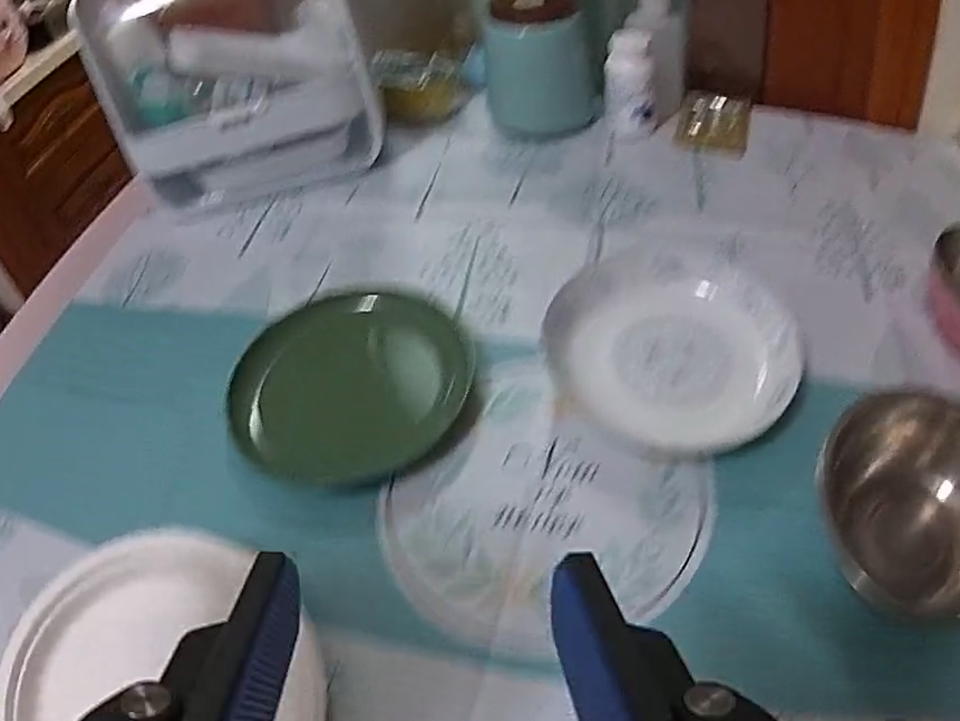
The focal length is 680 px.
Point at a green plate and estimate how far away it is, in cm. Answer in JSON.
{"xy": [350, 385], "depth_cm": 48.1}
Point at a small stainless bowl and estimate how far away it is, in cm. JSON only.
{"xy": [925, 497], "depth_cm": 33.4}
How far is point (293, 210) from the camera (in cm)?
64.3
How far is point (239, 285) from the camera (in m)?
0.585
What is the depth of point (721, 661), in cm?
31.7
